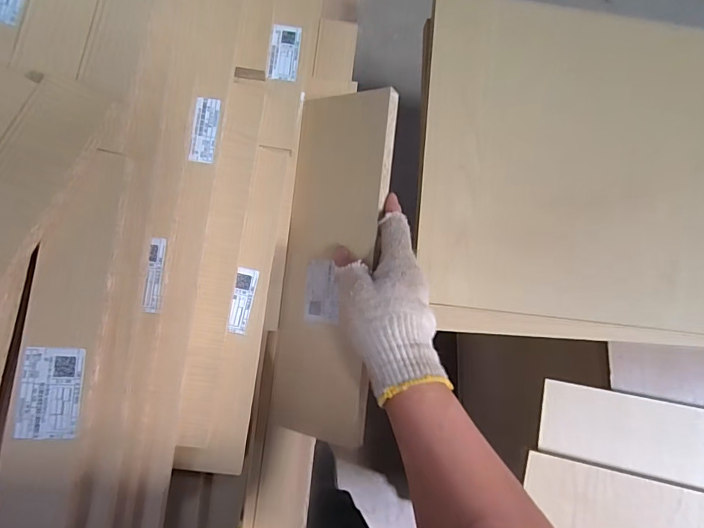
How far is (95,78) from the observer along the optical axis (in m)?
0.326

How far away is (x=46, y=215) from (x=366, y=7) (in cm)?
111.3

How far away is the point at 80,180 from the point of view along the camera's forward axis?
307mm

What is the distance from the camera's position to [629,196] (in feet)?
1.656

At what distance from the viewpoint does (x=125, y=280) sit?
325mm

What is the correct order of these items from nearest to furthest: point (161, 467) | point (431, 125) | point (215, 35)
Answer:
point (161, 467) → point (215, 35) → point (431, 125)

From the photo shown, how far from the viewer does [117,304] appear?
32.1 cm

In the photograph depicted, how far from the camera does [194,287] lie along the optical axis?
375 mm

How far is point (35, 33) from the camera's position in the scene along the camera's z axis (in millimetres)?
324

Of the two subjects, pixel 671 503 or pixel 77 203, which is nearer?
pixel 77 203

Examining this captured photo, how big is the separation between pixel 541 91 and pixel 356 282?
1.101 ft

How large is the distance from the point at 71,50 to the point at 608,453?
65.5 centimetres

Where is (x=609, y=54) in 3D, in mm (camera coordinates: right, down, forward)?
(300, -245, 532)

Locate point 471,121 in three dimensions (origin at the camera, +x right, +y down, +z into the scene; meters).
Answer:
(0.131, -0.157, 0.495)

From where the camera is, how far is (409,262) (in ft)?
1.263

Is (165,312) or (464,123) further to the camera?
(464,123)

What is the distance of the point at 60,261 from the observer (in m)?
0.305

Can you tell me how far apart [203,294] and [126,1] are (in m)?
0.241

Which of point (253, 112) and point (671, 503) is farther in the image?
point (671, 503)

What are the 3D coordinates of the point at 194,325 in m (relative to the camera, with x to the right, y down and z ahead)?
(-0.136, 0.053, 0.375)

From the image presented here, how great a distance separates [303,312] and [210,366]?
102 mm

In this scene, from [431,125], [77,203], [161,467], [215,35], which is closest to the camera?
[77,203]

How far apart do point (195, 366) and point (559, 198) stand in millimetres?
415
